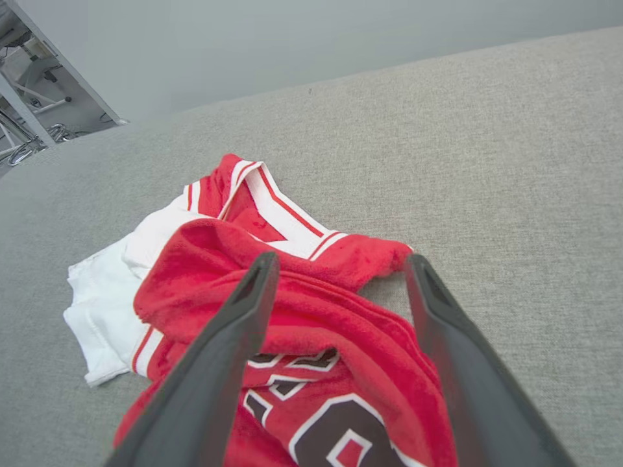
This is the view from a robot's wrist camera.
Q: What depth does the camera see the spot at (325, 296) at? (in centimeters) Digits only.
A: 15.8
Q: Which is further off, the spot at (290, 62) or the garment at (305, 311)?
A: spot at (290, 62)
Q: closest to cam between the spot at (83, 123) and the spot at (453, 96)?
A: spot at (453, 96)
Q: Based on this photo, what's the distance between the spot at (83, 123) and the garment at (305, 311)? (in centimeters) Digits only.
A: 203.2
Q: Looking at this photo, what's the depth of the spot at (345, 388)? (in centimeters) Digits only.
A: 14.2
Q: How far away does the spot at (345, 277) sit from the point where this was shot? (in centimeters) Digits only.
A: 16.5
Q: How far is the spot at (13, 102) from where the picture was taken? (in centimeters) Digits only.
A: 105.8
